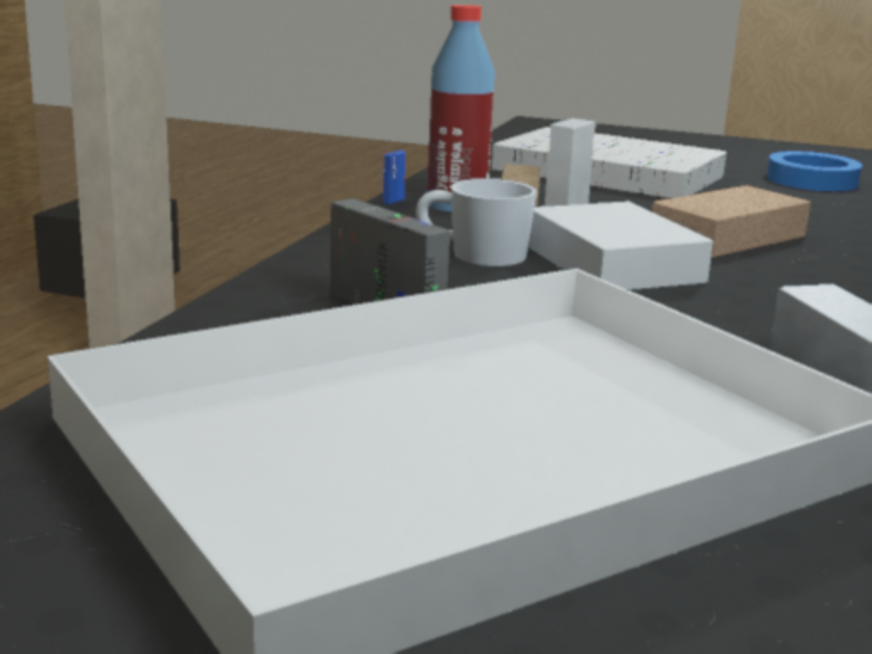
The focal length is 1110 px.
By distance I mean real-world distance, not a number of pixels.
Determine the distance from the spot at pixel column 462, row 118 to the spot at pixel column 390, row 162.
About 87 millimeters
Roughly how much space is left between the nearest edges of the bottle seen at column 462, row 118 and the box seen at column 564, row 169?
About 81 millimeters
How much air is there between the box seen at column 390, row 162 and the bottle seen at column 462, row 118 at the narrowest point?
About 24 millimeters
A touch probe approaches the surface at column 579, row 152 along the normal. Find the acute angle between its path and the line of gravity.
About 90°
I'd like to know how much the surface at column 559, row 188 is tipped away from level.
About 89°
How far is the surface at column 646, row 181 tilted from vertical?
About 0°
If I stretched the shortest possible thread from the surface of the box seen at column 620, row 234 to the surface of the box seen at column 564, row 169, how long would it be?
About 37 millimeters
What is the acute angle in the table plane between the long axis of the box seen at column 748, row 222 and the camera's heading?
About 52°
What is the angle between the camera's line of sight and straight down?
About 70°
